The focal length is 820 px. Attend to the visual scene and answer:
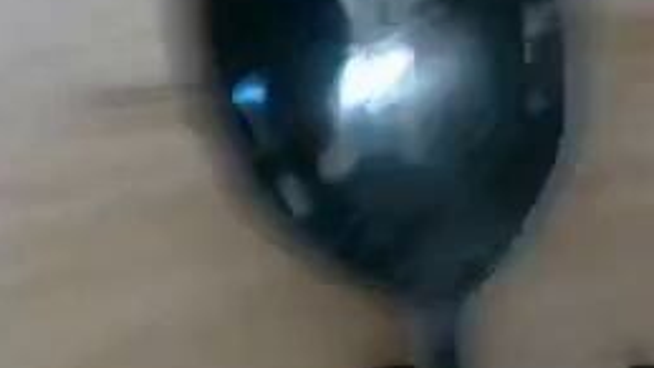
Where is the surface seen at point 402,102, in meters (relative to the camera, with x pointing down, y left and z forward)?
(-0.007, -0.007, 0.076)

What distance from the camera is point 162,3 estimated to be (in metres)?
0.083

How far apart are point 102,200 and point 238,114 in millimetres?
19

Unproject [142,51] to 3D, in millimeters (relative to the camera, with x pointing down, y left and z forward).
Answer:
(-13, 17, 84)

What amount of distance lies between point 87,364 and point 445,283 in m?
0.045

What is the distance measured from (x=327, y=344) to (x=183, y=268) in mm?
17

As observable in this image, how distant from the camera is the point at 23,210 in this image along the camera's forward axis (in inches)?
3.78

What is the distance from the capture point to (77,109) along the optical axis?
8.7cm

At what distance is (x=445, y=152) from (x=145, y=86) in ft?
0.100

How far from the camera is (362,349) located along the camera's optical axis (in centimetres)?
9.1

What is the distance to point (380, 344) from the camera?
0.090 m

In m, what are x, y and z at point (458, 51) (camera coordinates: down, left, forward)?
(-0.012, -0.012, 0.075)

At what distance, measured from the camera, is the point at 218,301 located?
9.0 centimetres

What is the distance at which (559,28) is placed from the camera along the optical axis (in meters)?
0.076

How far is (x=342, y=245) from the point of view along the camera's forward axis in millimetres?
80

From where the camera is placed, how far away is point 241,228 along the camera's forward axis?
0.088 m
